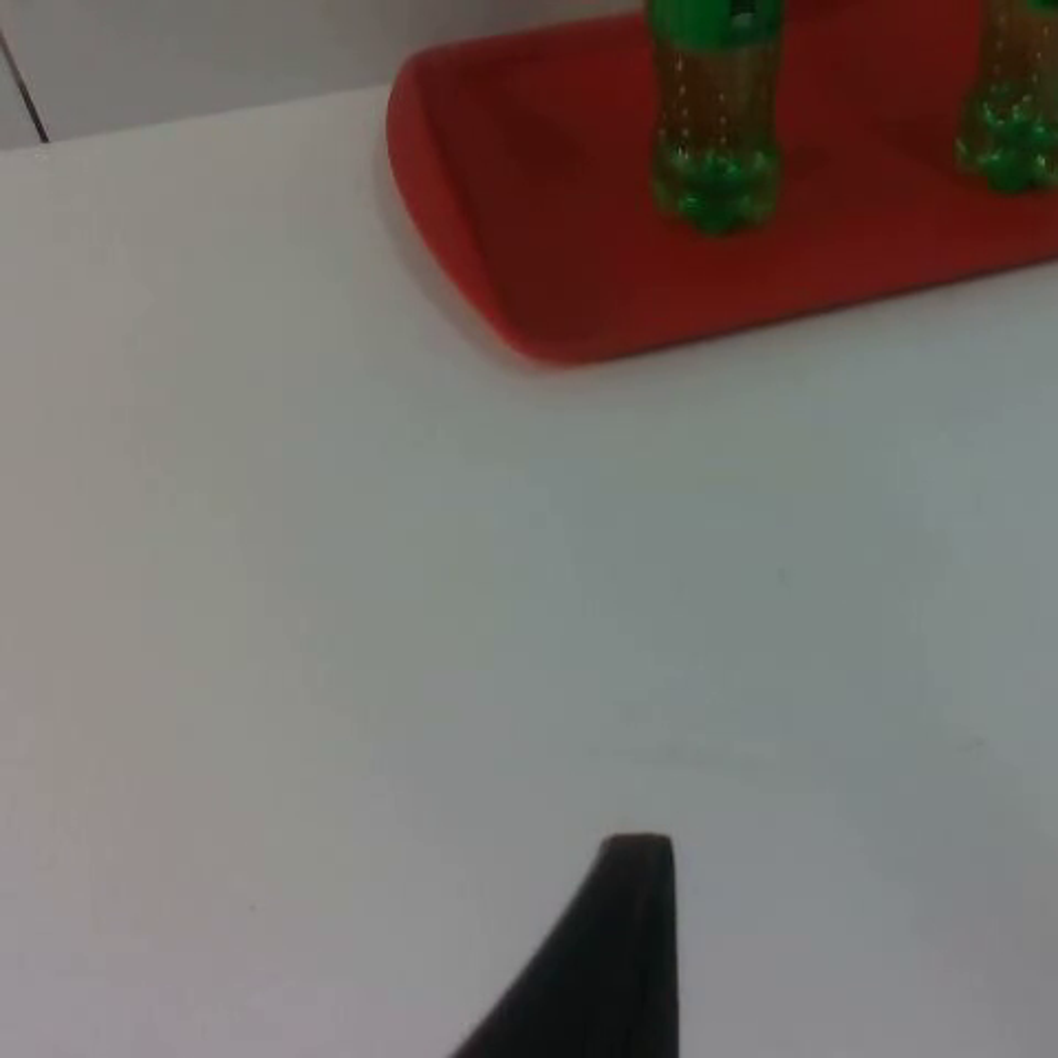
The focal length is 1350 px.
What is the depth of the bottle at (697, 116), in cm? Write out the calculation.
Real span ≈ 5.1 cm
Edge pixels: (657, 116), (772, 116)
Span in pixels = 772 - 657 = 115 px
Distance = focal length × real span / span in pixels = 1350 × 5.1 / 115 = 59.9 cm
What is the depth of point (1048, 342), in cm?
59.8
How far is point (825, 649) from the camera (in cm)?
48.9
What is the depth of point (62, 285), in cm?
61.4
